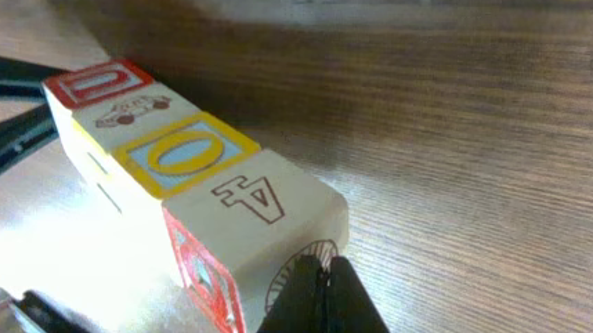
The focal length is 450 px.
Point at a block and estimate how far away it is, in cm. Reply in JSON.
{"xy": [261, 216], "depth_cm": 9.6}
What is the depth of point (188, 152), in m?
0.118
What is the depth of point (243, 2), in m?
0.125
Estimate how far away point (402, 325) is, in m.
0.144
